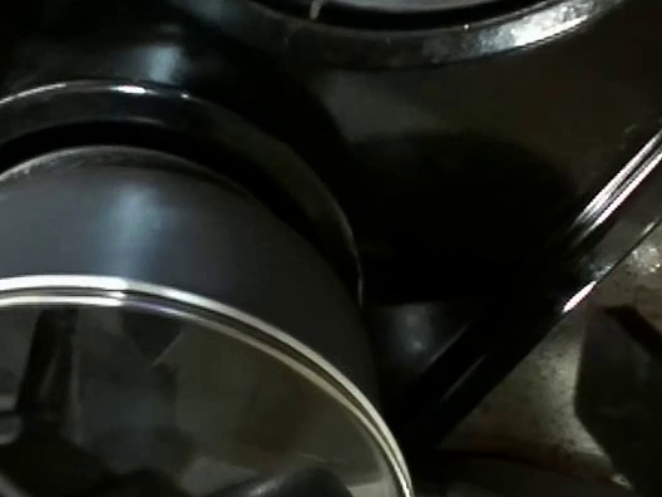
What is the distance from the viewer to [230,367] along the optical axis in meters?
0.252

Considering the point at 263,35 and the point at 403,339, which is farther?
the point at 403,339

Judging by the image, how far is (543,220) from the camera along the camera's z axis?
348 millimetres

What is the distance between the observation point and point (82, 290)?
23.3cm

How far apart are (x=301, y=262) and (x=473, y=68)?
86 mm

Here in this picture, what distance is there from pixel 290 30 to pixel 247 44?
1.5cm

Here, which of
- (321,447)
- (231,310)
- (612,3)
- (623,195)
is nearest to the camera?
(231,310)

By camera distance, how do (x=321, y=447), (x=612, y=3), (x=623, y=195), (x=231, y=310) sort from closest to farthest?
(x=231, y=310)
(x=321, y=447)
(x=612, y=3)
(x=623, y=195)

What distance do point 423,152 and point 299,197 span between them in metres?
0.045

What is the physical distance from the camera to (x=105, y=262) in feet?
0.797

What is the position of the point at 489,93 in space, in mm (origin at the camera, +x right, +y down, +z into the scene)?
(51, -51, 319)

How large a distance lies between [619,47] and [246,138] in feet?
0.399

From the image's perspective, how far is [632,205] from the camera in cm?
34.6

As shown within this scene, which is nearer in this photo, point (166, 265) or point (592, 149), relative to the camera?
point (166, 265)

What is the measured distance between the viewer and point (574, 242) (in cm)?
35.4

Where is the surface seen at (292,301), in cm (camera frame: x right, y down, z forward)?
(-1.1, 1.5, 26.8)

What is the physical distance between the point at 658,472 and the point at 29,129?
23.3cm

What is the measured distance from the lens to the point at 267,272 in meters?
0.271

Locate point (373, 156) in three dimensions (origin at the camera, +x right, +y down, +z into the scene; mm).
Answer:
(14, -32, 329)

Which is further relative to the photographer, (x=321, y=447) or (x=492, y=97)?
(x=492, y=97)

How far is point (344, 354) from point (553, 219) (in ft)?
0.382

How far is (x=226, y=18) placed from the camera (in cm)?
29.7

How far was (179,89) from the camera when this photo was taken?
1.013 ft
